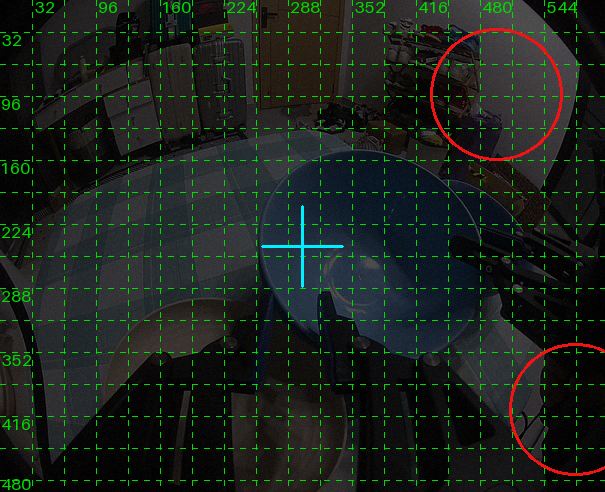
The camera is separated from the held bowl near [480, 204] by 300 millimetres.
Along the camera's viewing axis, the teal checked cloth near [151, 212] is 401 millimetres out.
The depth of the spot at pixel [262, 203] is 423 millimetres.
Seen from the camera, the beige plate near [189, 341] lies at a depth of 222 millimetres.
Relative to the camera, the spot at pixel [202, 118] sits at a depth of 1684 millimetres.
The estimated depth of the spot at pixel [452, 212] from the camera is 189 millimetres.
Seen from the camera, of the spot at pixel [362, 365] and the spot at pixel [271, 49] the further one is the spot at pixel [271, 49].
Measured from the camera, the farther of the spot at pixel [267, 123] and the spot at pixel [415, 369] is the spot at pixel [267, 123].
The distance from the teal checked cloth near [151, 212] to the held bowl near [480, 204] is 618 millimetres.
